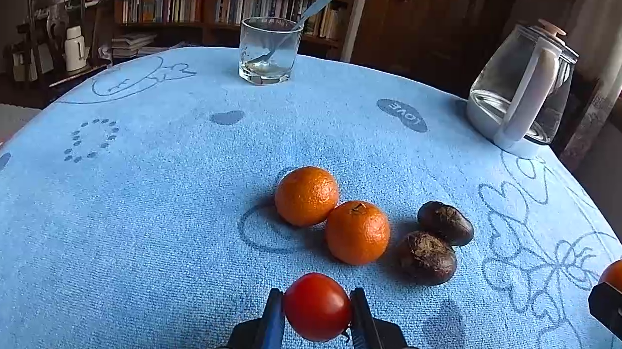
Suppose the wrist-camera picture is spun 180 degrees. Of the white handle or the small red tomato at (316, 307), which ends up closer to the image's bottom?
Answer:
The white handle.
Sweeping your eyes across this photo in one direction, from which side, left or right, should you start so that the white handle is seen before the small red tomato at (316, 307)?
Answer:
Right.
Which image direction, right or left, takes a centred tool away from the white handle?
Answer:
Left.
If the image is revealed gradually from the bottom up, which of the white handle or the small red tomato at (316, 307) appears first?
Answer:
The small red tomato.
